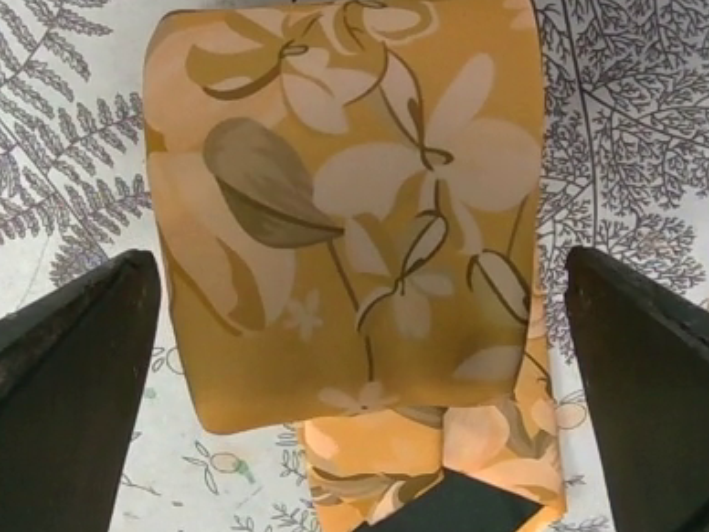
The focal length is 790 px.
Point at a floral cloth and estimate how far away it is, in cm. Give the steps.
Location: (342, 117)
Edge pixels: (170, 313), (535, 277)
Apparent size = √((535 - 170)² + (313 - 277)²) = 367 px
True size ≈ 5.5 cm
Depth = focal length · true size / apparent size = 790 · 5.5 / 367 = 11.8 cm
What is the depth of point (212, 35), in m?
0.118
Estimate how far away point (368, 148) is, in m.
0.112
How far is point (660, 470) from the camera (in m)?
0.101
